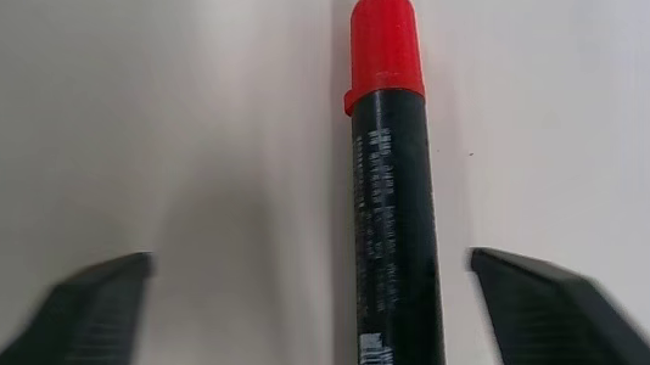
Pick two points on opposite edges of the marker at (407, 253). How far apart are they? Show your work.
Physical span ~ 1.7 cm
Opposite edges: (356, 257), (436, 251)
Apparent span = sqrt((436 - 356)**2 + (257 - 251)**2) = 80 px
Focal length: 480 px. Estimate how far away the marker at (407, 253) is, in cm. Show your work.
Distance = focal length * physical span / apparent span = 480 * 1.7 / 80 = 10.2 cm
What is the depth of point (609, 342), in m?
0.063
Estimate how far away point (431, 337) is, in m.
0.097
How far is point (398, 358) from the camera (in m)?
0.094
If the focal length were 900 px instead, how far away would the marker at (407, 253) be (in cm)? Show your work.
Distance = focal length * physical span / apparent span = 900 * 1.7 / 80 = 19.1 cm
